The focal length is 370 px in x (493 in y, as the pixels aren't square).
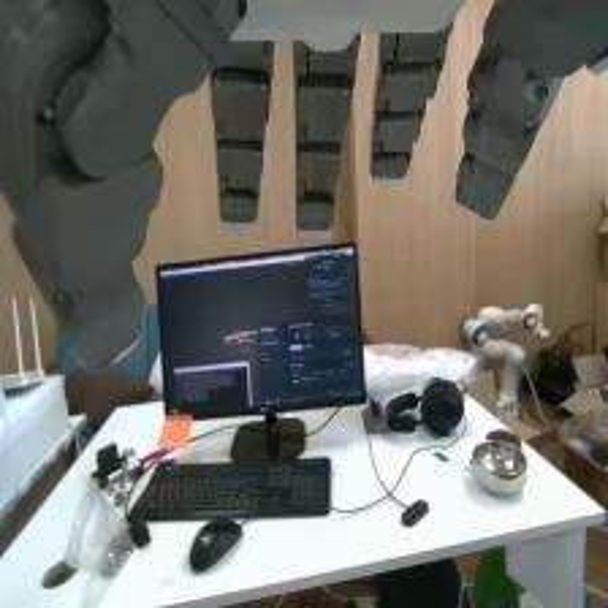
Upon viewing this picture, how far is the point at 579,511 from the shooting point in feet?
2.360

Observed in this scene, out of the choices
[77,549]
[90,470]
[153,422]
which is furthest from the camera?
[153,422]

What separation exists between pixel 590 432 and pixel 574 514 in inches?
60.88

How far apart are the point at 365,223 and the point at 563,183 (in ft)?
5.342

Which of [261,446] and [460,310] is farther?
[460,310]

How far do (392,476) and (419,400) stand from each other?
0.933 feet

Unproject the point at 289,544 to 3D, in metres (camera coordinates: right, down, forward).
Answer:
(-0.036, 0.352, 0.716)

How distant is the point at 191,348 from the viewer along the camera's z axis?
39.20 inches

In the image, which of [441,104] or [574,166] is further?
[574,166]

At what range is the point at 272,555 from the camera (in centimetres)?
69.4

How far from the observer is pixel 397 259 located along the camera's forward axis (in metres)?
2.543

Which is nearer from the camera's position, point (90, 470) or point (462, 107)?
point (90, 470)

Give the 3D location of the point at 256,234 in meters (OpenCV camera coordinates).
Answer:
(-0.360, -0.358, 2.614)

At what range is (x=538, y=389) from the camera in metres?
2.833

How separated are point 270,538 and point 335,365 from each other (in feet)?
1.234

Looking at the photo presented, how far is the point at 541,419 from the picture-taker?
2.607 m

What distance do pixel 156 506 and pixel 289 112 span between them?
2172 millimetres

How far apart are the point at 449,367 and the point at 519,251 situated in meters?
2.107

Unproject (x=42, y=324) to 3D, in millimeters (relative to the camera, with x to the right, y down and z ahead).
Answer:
(-1768, 110, 2452)

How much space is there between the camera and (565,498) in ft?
2.481

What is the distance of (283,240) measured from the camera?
2.640m

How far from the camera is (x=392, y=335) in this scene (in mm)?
2583

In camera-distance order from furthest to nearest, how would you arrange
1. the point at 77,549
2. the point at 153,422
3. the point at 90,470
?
the point at 153,422, the point at 90,470, the point at 77,549
